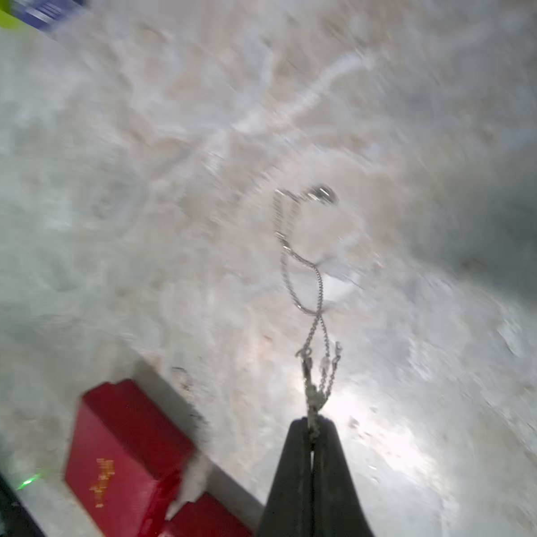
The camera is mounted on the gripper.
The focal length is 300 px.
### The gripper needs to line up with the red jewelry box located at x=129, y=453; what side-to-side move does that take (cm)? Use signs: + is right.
-11.5

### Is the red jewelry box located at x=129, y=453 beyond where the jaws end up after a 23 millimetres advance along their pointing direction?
yes

